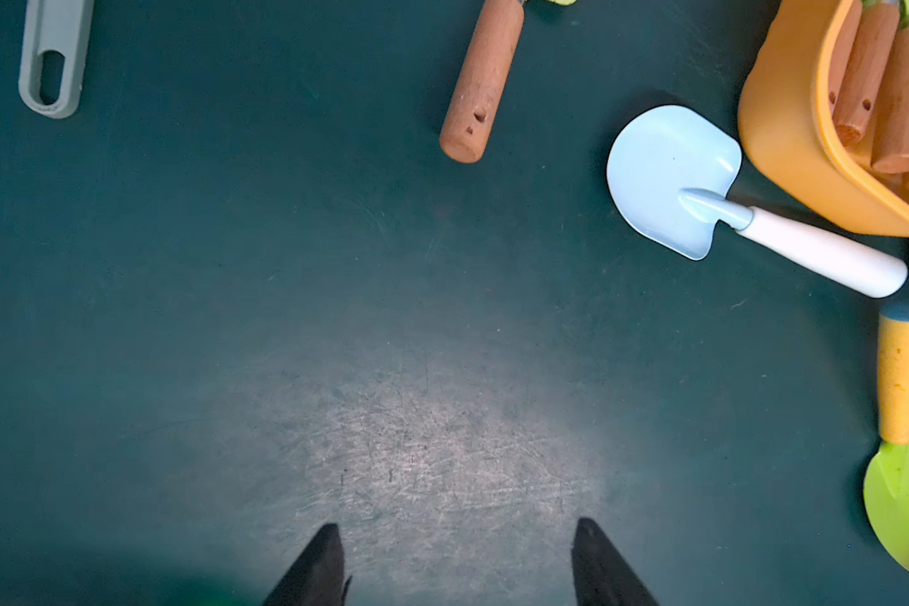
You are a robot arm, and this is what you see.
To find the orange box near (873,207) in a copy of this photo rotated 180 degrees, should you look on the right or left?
left

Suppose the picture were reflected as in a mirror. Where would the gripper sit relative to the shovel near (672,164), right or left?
right

